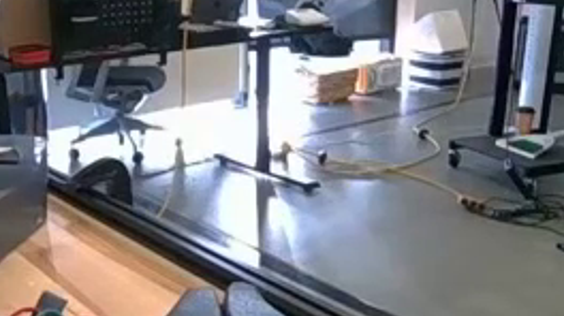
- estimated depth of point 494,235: 296 cm
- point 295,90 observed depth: 500 cm
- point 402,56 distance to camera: 569 cm
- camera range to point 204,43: 285 cm
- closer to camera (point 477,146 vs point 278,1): point 477,146
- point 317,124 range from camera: 461 cm
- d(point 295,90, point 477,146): 157 cm
